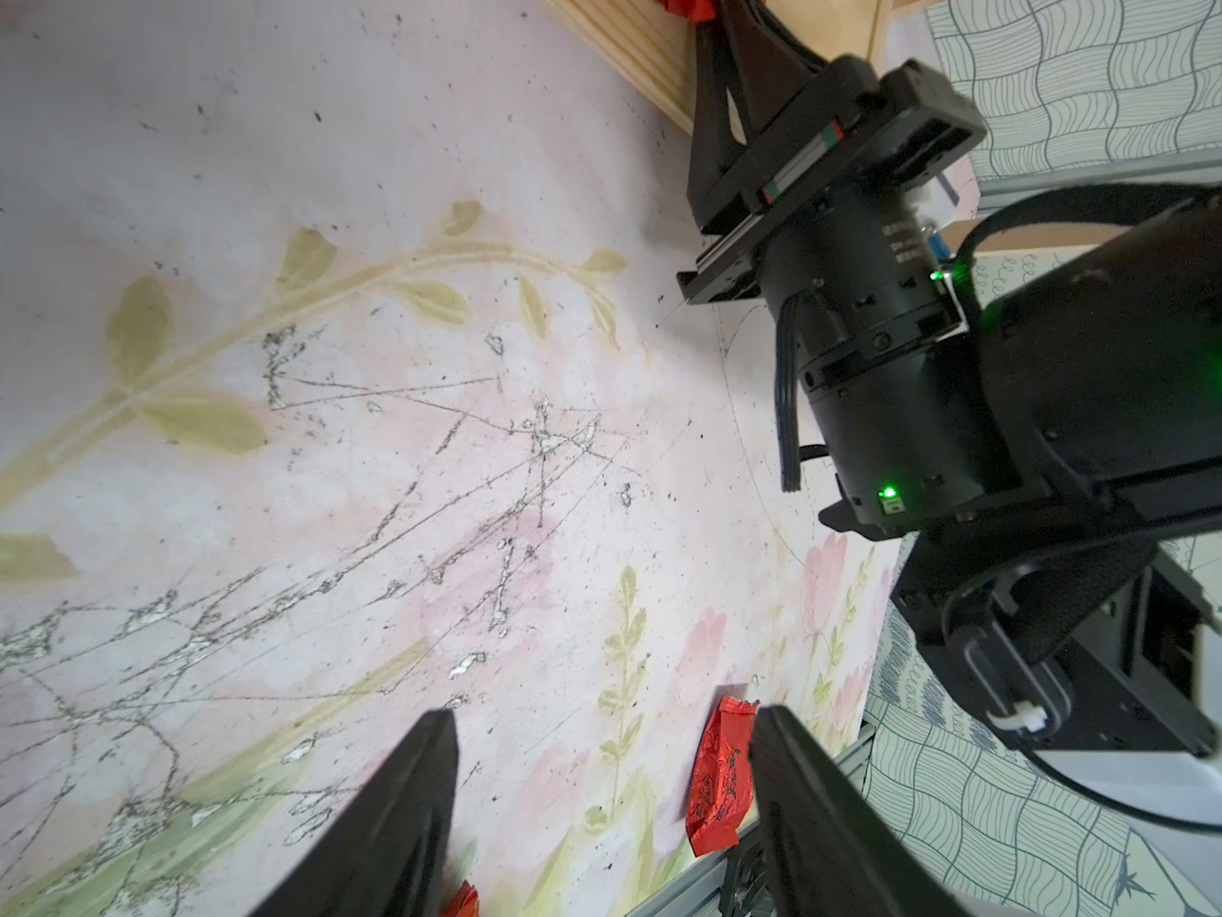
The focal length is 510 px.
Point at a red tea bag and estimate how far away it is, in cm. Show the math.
Pixel: (719, 804)
Edges: (713, 851), (736, 699)
Size in pixels = √((736 − 713)² + (851 − 699)²) = 154 px
True size ≈ 11.0 cm
Distance = focal length × true size ÷ size in pixels = 510 × 11.0 ÷ 154 = 36.4 cm
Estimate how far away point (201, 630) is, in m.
0.153
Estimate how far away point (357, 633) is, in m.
0.186
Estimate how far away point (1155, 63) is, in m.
0.497
